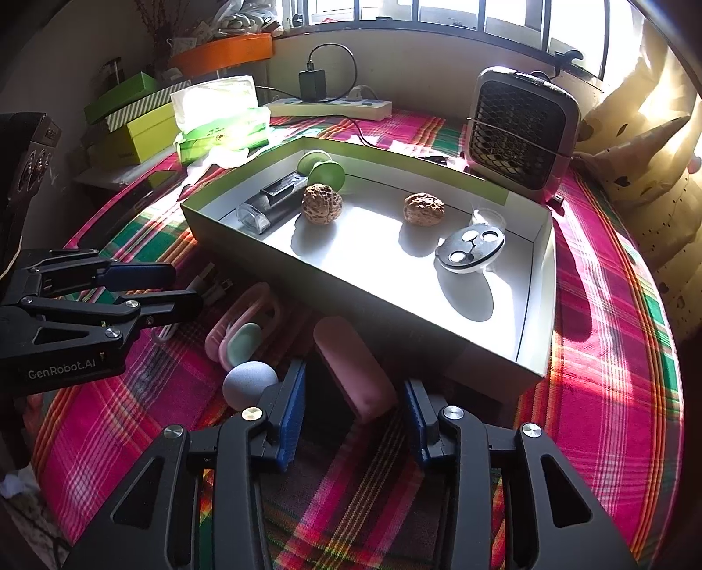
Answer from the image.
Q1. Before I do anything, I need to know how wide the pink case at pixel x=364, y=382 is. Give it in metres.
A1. The true width of the pink case at pixel x=364, y=382 is 0.018 m.

